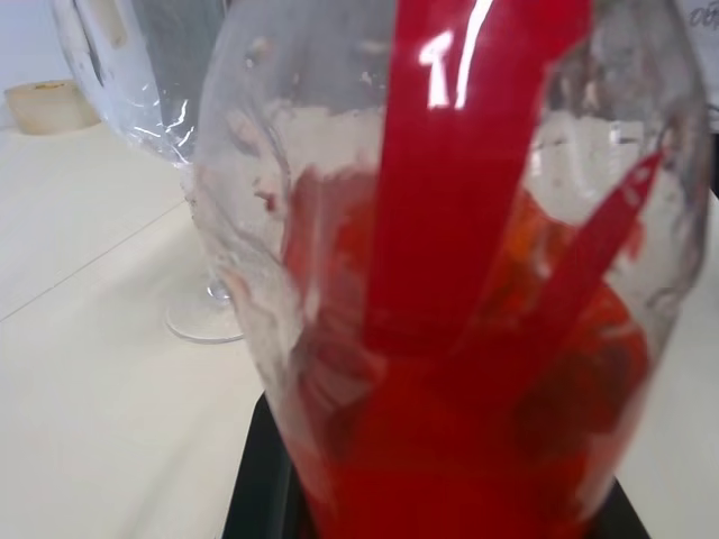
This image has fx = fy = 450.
[request] Between the point at (x=120, y=328) and the point at (x=620, y=466), which is at greater depth?
[reply] Ranking the point at (x=120, y=328) and the point at (x=620, y=466) by depth, the farther comes out as the point at (x=120, y=328).
[request] Roughly how much farther back than the point at (x=287, y=486) is the point at (x=100, y=319) (inches)?
[reply] The offset in depth of the point at (x=100, y=319) relative to the point at (x=287, y=486) is 7.3 inches.
[request] Is the point at (x=249, y=460) nearer than 1 inch to the camera or not?
[reply] No
[request] In the actual world, the point at (x=51, y=311) is how far from the point at (x=287, y=486) (inches)?
[reply] The segment joining the point at (x=51, y=311) and the point at (x=287, y=486) has a length of 10.0 inches.
[request] How far is the point at (x=620, y=466) away from the point at (x=240, y=512) (inches)?
[reply] distance from the point at (x=620, y=466) to the point at (x=240, y=512) is roughly 5.9 inches
[request] Looking at this photo, what's the depth of the point at (x=240, y=512) (inches)?
[reply] The point at (x=240, y=512) sits 2.4 inches from the camera.
[request] Calculate the distance from the point at (x=100, y=319) to the point at (x=120, y=328). I need it in inches.
[reply] Taking depth into account, the point at (x=100, y=319) and the point at (x=120, y=328) are 0.7 inches apart.
